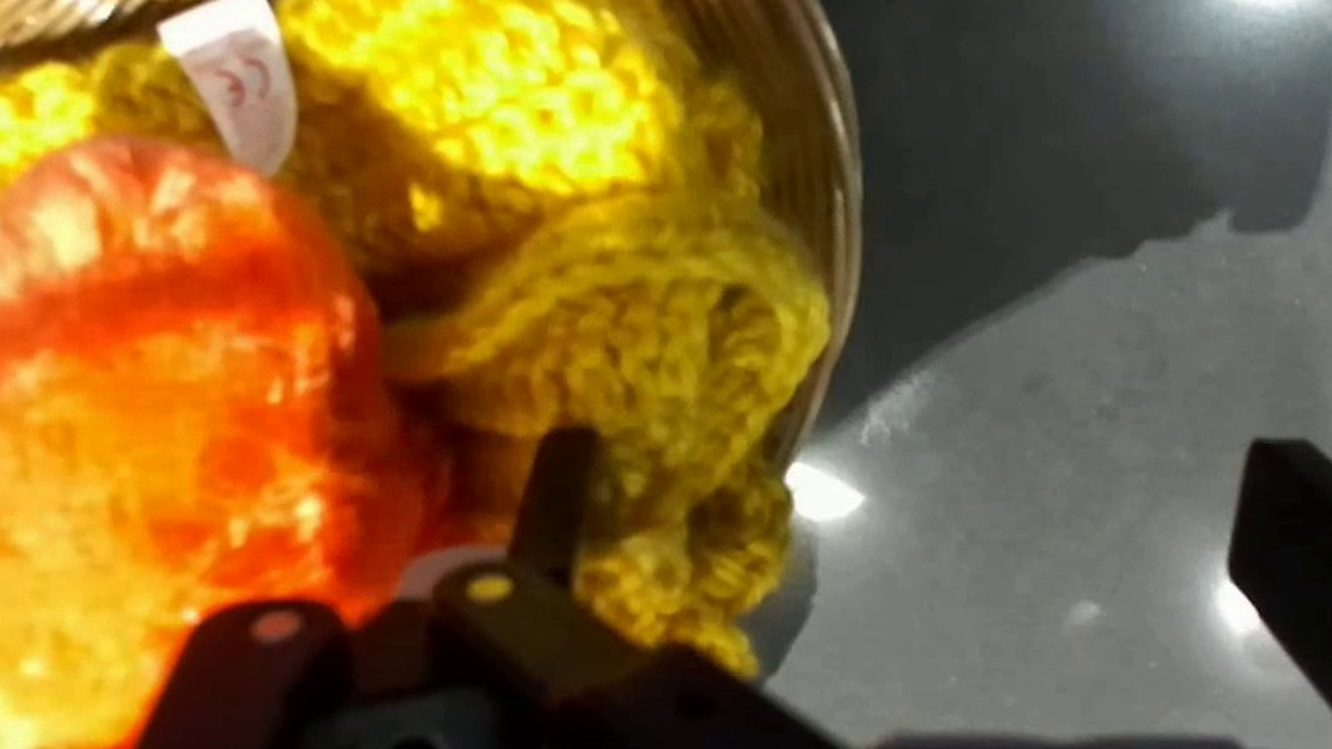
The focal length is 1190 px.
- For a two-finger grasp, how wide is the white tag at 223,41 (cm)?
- Somewhere near 1.3 centimeters.
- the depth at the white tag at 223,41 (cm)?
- It's 16.7 centimeters away.
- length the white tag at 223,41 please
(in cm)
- It's about 2.2 centimeters long.
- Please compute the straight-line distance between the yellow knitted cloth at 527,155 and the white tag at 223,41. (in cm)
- About 4.5 centimeters, straight-line.
